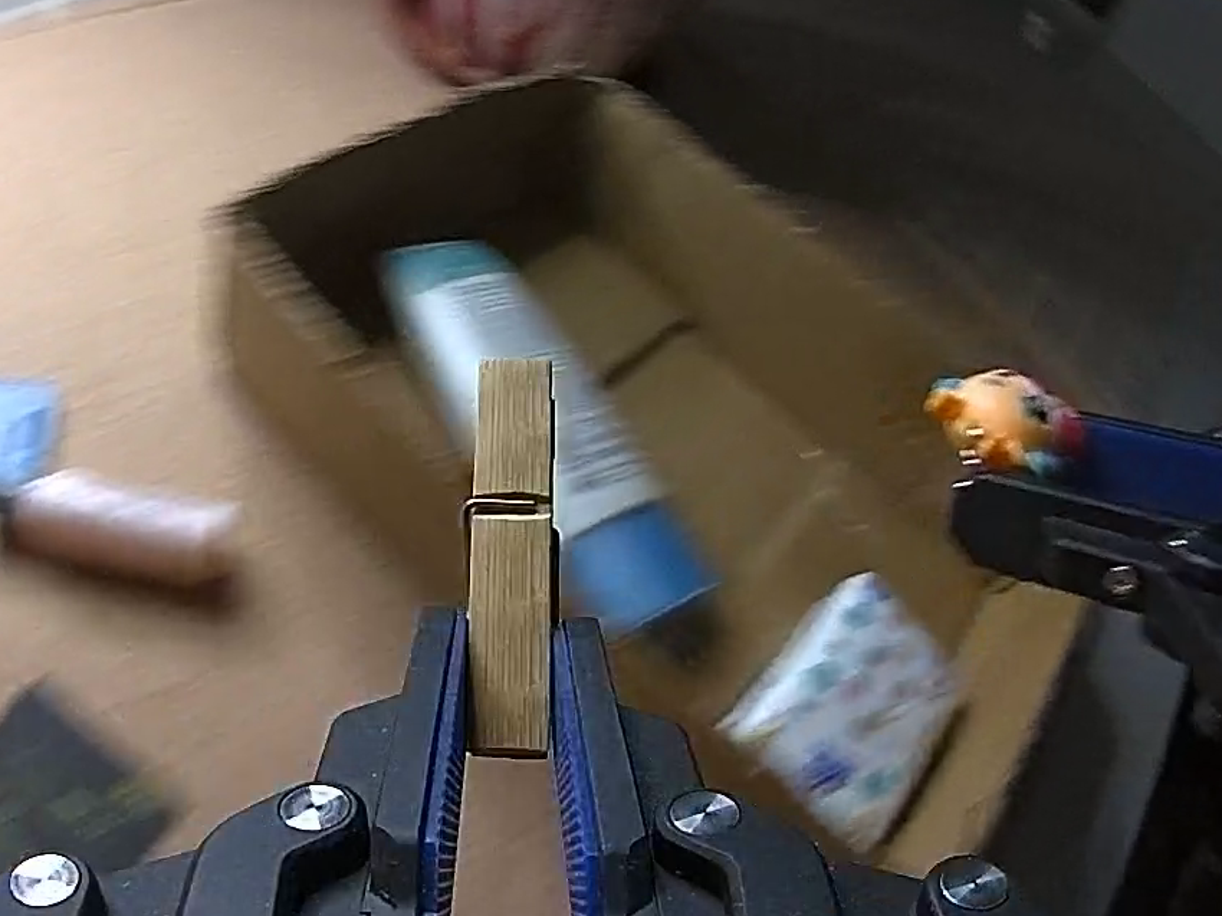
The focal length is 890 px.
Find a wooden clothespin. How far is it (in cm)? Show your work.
Location: (512, 532)
Edges: (468, 559), (556, 557)
Size in the image = sqrt((556 - 468)^2 + (559 - 557)^2) = 88 px
Physical size ≈ 1.2 cm
Depth = focal length * physical size / size in the image = 890 * 1.2 / 88 = 12.1 cm
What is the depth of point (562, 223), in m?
0.35
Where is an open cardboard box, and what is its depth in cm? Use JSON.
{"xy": [289, 302], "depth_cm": 21.5}
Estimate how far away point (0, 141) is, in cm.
30.2
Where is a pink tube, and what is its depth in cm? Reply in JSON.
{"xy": [117, 525], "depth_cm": 21.2}
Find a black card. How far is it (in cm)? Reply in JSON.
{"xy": [9, 827], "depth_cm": 17.2}
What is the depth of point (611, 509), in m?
0.24
